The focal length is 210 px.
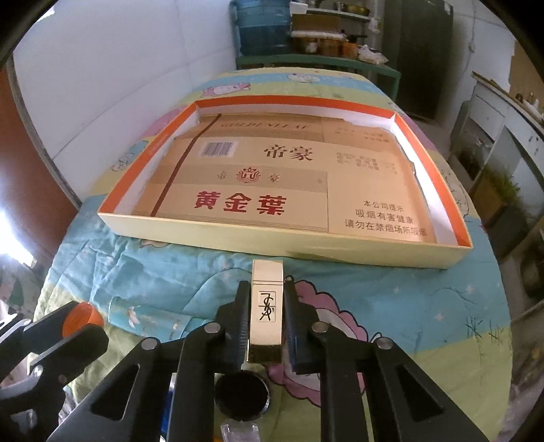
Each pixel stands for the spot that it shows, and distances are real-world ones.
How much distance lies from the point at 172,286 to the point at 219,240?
0.154 feet

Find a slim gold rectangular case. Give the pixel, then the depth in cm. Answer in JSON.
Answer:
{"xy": [266, 309], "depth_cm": 10.4}

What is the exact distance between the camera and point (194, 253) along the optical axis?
0.145 metres

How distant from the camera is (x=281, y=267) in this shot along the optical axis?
0.119 meters

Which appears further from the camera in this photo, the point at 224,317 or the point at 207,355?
the point at 224,317

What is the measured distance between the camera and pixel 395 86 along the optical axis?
0.706m

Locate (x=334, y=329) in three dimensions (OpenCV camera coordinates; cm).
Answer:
(2.7, 3.9, 7.6)

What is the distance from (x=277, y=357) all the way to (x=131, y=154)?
0.315 meters

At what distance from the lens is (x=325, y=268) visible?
0.433 ft

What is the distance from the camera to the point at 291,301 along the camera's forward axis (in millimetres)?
99

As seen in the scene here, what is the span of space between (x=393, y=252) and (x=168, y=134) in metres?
0.261

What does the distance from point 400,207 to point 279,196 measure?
0.109 m

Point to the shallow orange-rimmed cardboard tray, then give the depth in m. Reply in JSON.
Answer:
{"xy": [272, 238], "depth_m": 0.121}

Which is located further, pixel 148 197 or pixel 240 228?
pixel 148 197

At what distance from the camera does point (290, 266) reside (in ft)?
0.442

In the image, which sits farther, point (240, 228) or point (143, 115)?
point (143, 115)

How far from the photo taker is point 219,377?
0.297 ft

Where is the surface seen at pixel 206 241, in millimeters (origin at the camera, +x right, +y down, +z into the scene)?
(-41, 6, 137)

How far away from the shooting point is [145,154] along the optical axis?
0.183m
